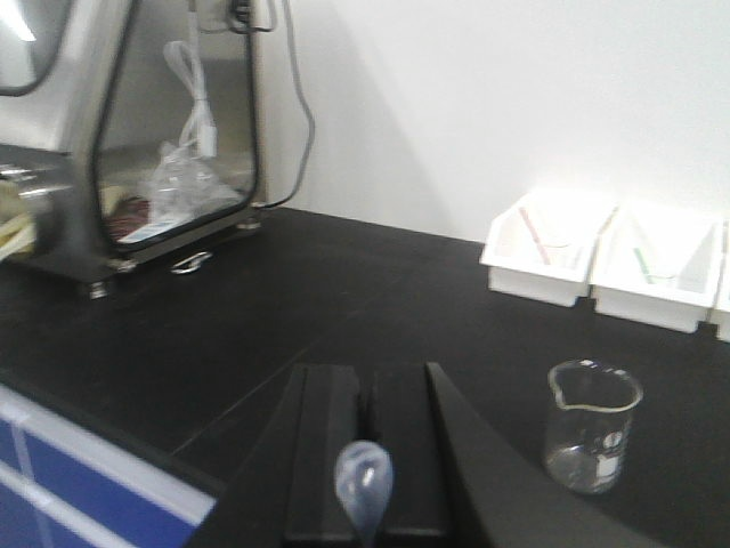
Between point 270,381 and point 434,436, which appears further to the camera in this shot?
point 270,381

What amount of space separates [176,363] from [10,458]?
0.332m

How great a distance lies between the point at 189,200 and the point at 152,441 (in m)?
0.570

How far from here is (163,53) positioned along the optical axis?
0.961 metres

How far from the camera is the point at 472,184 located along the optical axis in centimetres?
110.8

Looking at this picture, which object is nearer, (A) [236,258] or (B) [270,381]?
(B) [270,381]

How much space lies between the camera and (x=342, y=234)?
1177 millimetres

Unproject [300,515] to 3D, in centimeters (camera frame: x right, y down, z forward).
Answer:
(-0.8, 3.4, 7.5)

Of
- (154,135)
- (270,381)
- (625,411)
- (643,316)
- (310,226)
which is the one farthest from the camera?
(310,226)

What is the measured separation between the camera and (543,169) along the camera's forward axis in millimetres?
1029

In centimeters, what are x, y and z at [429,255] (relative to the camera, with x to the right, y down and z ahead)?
(12.3, -0.2, 106.7)

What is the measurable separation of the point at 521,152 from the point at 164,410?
74.4cm

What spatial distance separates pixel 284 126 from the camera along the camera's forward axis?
4.210 feet

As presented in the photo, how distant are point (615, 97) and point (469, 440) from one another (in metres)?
0.971

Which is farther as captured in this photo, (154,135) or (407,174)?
(407,174)

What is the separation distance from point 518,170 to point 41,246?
2.678 ft

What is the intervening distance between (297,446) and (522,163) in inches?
40.12

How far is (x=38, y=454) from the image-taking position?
2.539ft

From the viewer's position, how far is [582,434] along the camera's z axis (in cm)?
48.8

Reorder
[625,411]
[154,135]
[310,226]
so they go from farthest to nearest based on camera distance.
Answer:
[310,226]
[154,135]
[625,411]

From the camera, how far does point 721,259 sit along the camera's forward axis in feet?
2.496

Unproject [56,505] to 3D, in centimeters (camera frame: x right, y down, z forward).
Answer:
(-43.4, 35.1, 80.1)

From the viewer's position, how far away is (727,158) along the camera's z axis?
34.53 inches
